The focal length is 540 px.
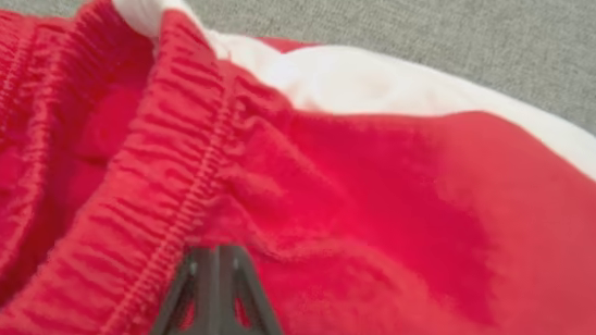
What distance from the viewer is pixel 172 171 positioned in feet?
0.317

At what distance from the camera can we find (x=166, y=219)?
9.4 cm

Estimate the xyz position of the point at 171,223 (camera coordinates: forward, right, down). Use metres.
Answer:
(0.094, -0.023, 0.010)

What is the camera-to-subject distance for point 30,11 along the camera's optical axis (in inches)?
6.64

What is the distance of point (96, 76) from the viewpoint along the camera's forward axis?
0.121 m

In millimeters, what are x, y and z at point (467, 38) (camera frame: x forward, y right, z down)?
(194, 54, -42)

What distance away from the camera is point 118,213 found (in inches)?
3.55

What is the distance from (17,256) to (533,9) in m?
0.187

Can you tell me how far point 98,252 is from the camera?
8.7cm

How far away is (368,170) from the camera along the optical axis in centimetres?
12.4

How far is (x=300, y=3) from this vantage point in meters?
0.189

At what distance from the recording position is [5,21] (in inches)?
4.77

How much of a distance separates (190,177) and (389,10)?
0.397ft

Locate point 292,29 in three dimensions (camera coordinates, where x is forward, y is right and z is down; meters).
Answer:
(0.183, -0.002, -0.045)
